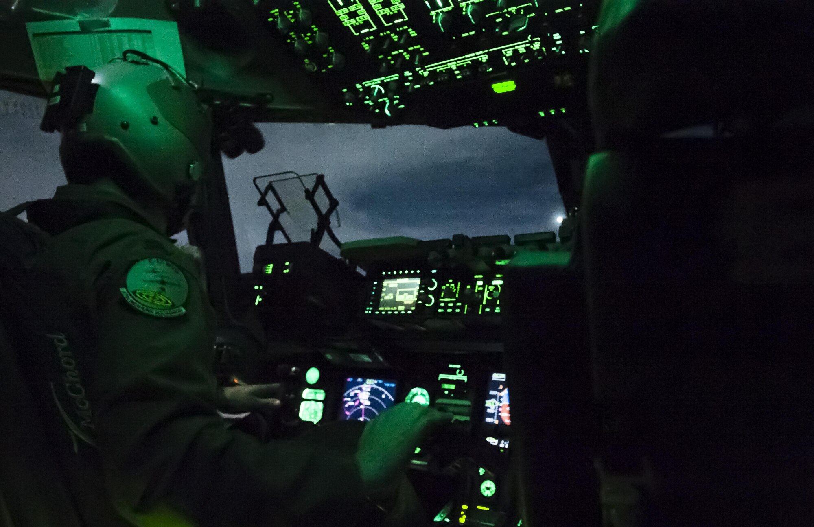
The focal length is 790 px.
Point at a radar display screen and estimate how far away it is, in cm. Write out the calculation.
Position in the image: (366, 399)
Edge pixels: (339, 410), (394, 387)
Size in the image = √((394 - 339)² + (410 - 387)²) = 60 px
True size ≈ 19.4 cm
Depth = focal length · true size / size in the image = 790 · 19.4 / 60 = 255.4 cm
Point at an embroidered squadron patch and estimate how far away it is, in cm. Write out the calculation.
Position in the image: (156, 288)
Edge pixels: (127, 275), (185, 301)
Size in the image = √((185 - 127)² + (301 - 275)²) = 64 px
True size ≈ 8.3 cm
Depth = focal length · true size / size in the image = 790 · 8.3 / 64 = 102.5 cm
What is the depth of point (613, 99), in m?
0.821
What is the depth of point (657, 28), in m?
0.777
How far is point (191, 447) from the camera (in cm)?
96.7
